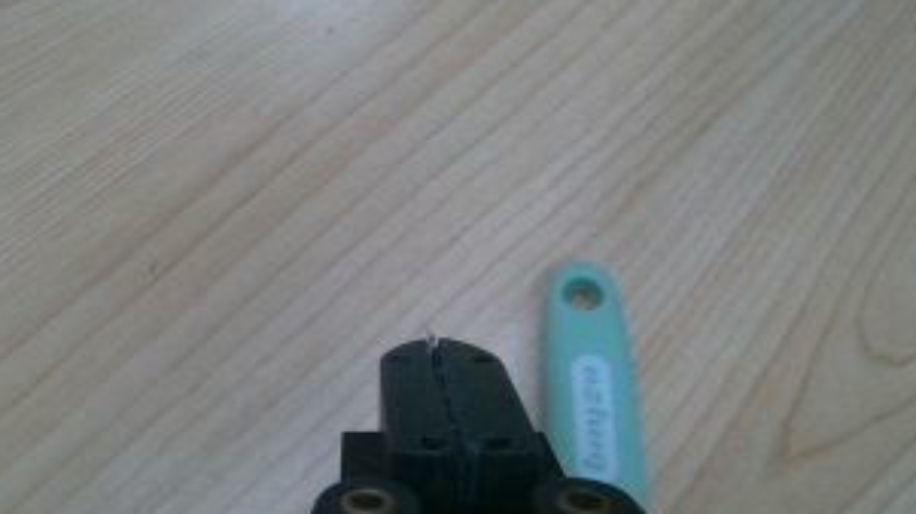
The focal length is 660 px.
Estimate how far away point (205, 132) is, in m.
0.167
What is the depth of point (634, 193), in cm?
14.8
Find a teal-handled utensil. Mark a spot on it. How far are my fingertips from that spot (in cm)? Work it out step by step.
Where the fingertips would meet: pixel (421, 403), depth ≈ 11.4 cm
Teal-handled utensil: pixel (594, 393), depth ≈ 12.6 cm
Forward = object depth - fingertip depth = 12.6 - 11.4 = 1.2 cm
Right of the fingertips ≈ 3.4 cm
Down from the fingertips ≈ -0.1 cm
Total distance = sqrt(forward^2 + right^2 + down^2) = sqrt(1.2^2 + 3.4^2 + (-0.1)^2) = 3.6 cm
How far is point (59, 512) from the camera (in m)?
0.134
